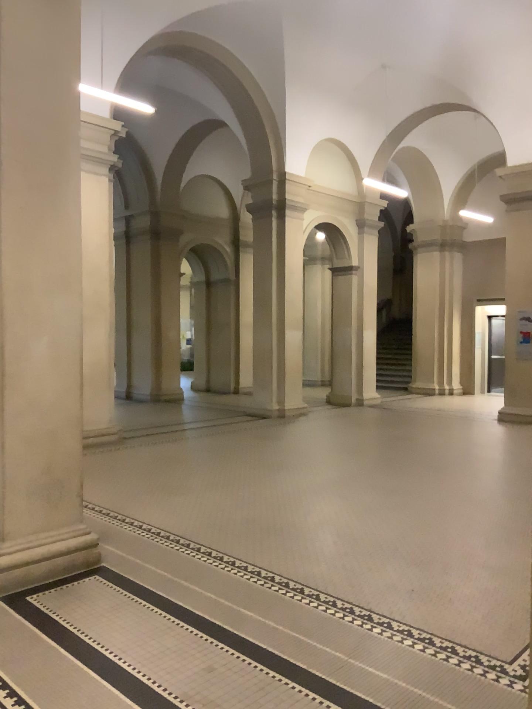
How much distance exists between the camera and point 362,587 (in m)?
3.68

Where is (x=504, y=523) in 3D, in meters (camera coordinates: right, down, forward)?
(1.94, 1.43, 4.80)

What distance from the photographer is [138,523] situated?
4.75 m

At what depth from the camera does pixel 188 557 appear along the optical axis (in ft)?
13.7

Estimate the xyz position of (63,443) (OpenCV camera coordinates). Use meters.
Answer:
(-1.35, 0.65, 3.96)

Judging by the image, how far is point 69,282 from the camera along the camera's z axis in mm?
3949

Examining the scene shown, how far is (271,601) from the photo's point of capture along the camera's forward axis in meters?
3.47

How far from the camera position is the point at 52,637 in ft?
10.1

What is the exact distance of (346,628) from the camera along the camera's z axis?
10.3 ft

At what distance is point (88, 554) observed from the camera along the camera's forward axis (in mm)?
3998

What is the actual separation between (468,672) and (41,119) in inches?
156

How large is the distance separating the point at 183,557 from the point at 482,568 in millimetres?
2044

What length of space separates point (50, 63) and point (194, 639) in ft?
11.8

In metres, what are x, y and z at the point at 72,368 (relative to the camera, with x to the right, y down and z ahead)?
(-1.30, 0.15, 3.98)

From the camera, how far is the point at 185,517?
4.88 metres

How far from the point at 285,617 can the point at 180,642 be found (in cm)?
60

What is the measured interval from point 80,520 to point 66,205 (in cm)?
218
